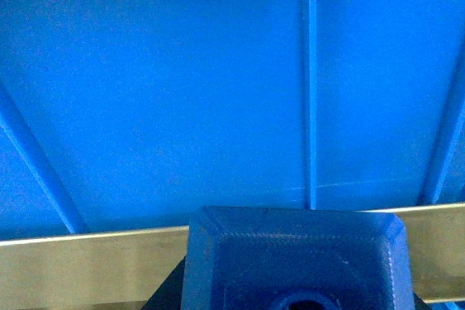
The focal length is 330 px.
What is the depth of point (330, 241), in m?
0.061
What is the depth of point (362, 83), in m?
0.160
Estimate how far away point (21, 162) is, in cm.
18.2
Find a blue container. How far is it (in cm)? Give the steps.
Location: (288, 288)
Edge pixels: (183, 286), (411, 286)
Apparent span = 411 − 183 = 228 px
Physical span ≈ 4.4 cm
Distance from the camera = focal length × physical span / apparent span = 330 × 4.4 / 228 = 6.4 cm
